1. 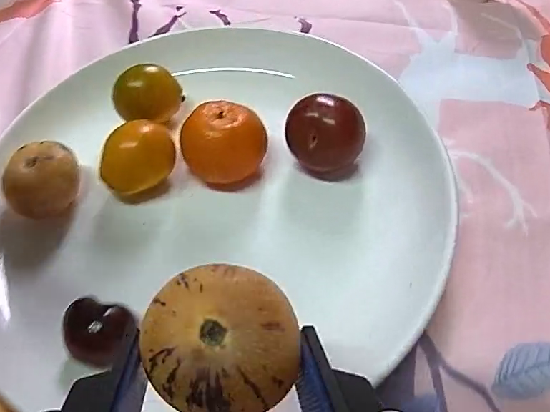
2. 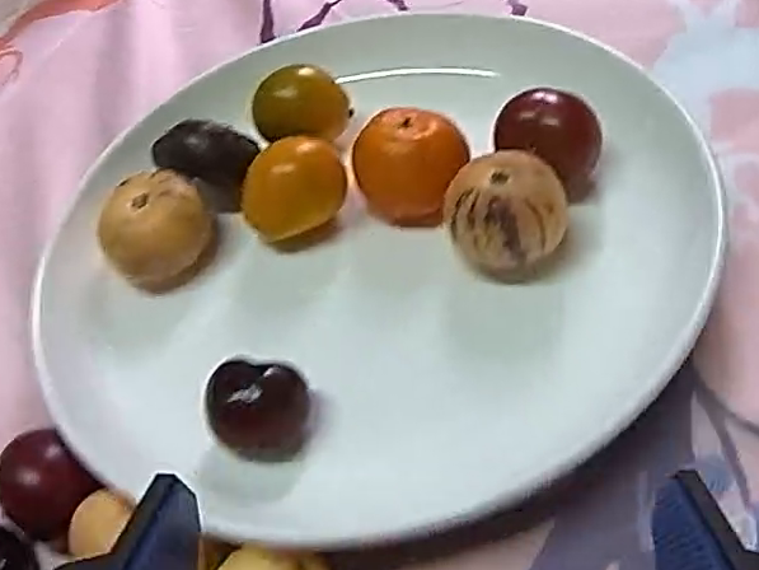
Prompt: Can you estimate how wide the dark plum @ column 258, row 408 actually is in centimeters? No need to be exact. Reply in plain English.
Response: I'd put it at 3 cm.

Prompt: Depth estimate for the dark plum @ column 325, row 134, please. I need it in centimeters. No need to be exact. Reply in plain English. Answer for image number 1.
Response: The dark plum @ column 325, row 134 sits about 20 cm away.

